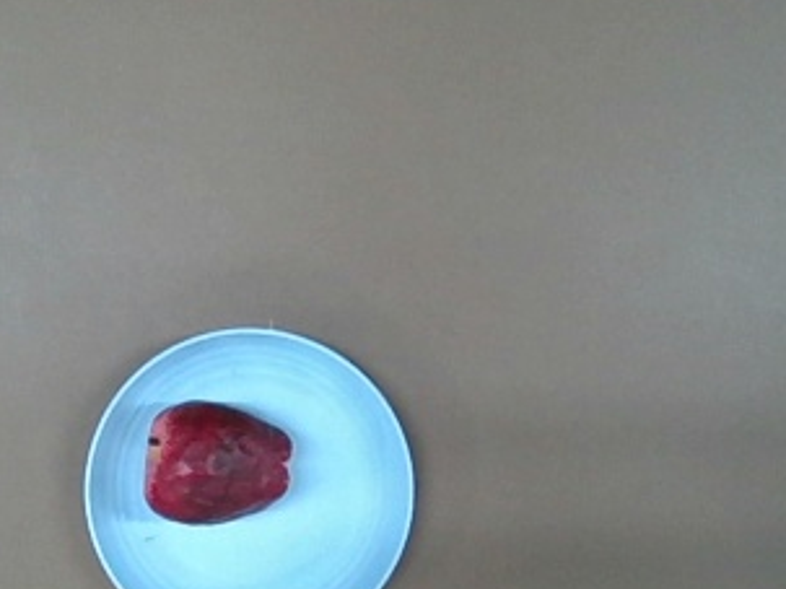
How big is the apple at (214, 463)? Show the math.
True size ≈ 8.2 cm
Edges: (146, 463), (289, 463)
Size in pixels = 289 − 146 = 143 px
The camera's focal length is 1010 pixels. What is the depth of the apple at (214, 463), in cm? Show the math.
Depth = focal length × true size ÷ size in pixels = 1010 × 8.2 ÷ 143 = 57.9 cm
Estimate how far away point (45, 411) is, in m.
0.625
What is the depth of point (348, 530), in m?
0.623
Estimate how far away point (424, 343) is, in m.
0.623
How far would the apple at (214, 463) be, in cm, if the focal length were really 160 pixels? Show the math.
Depth = focal length × true size ÷ size in pixels = 160 × 8.2 ÷ 143 = 9.2 cm
